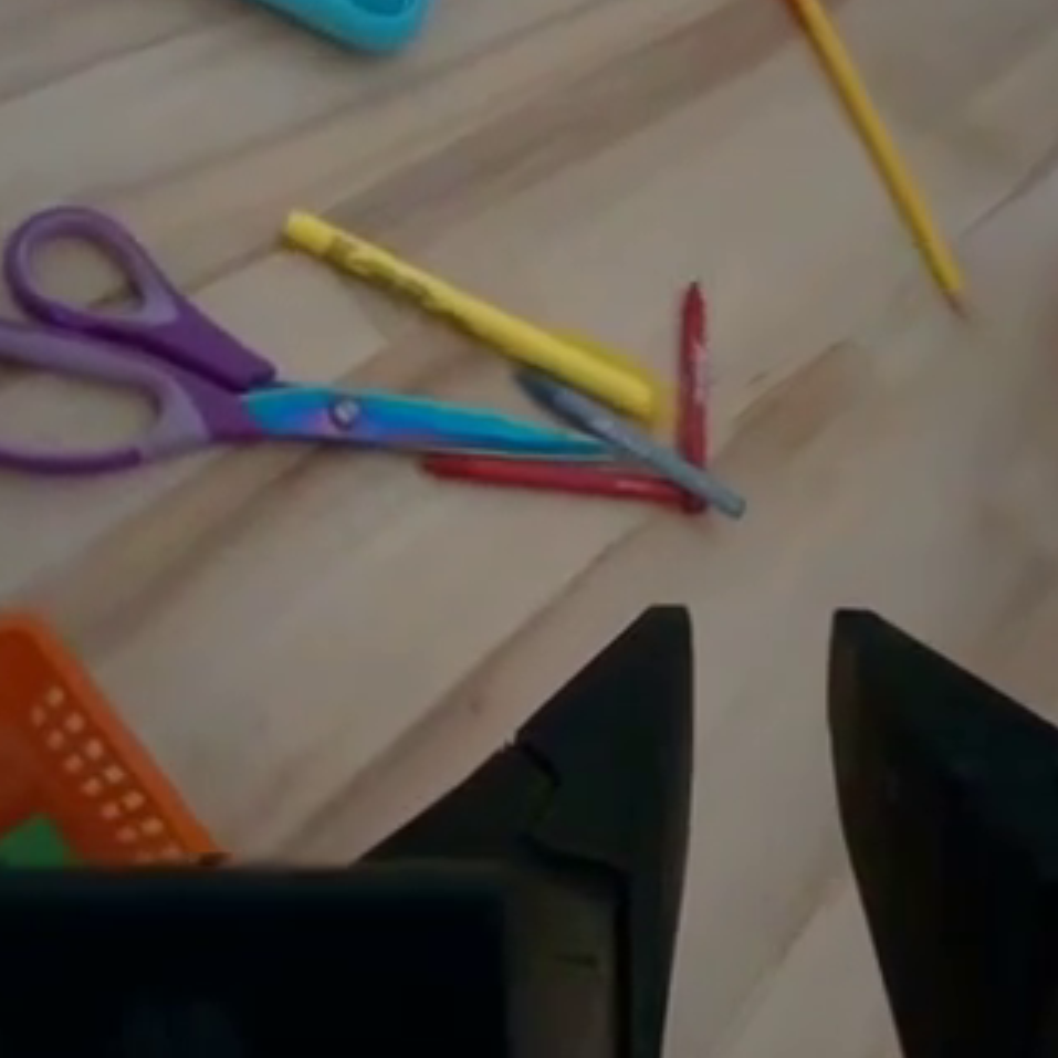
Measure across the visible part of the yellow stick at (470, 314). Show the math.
Real size ≈ 12.8 cm
Edge pixels: (287, 226), (654, 404)
Size in the image = √((654 - 287)² + (404 - 226)²) = 408 px
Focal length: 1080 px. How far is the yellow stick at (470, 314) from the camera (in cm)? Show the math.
Depth = focal length × real size / size in the image = 1080 × 12.8 / 408 = 33.9 cm
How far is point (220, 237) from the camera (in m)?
0.315
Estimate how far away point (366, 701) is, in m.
0.303
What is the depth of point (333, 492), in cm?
31.3
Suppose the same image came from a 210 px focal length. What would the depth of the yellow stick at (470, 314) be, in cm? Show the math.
Depth = focal length × real size / size in the image = 210 × 12.8 / 408 = 6.6 cm
